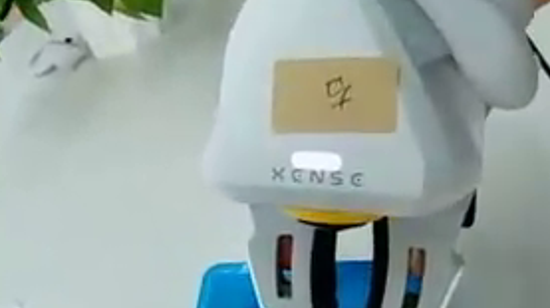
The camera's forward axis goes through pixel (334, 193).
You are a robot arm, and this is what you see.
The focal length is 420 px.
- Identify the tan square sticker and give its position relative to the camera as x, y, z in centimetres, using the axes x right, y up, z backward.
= (-0.2, 1.7, -8.2)
